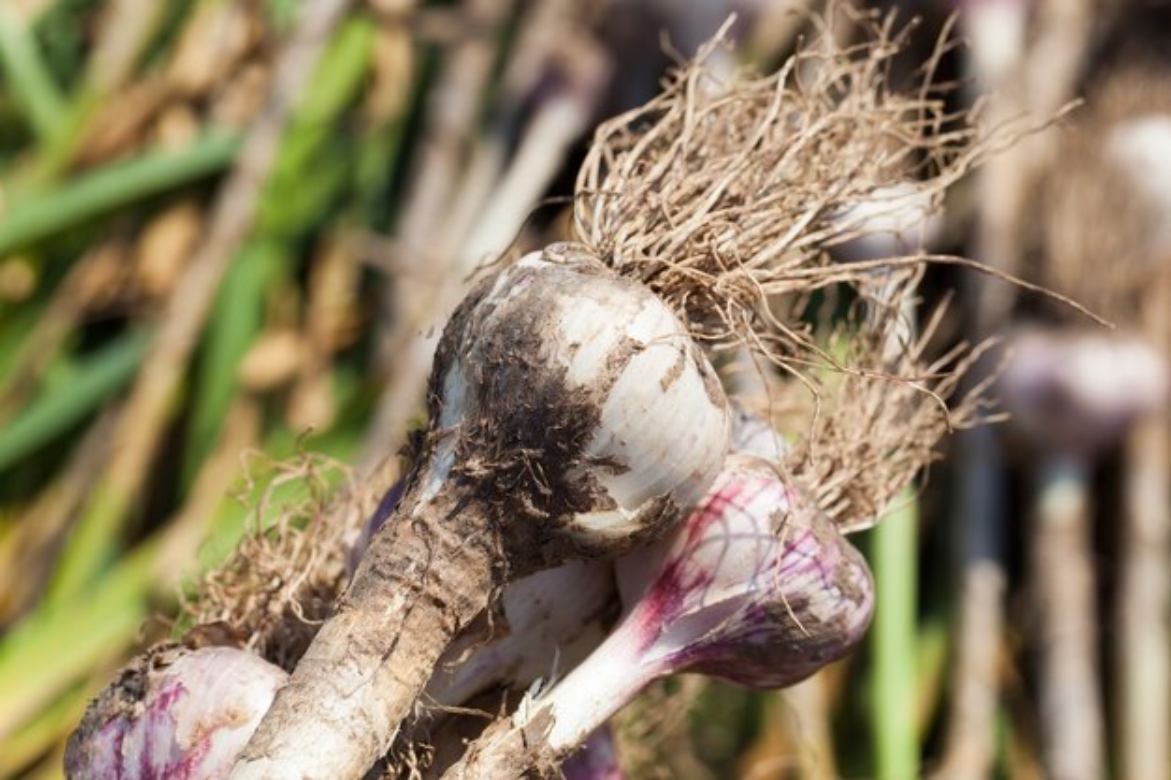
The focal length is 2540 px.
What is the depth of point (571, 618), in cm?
45.1
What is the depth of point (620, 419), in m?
0.412
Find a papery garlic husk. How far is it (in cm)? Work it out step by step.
Location: (573, 408)
Endpoints: (472, 292), (674, 520)
Size in pixels = √((674 - 472)² + (520 - 292)²) = 305 px
Physical size ≈ 5.0 cm
Distance from the camera = focal length × physical size / size in pixels = 2540 × 5.0 / 305 = 41.6 cm
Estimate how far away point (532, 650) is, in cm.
45.1
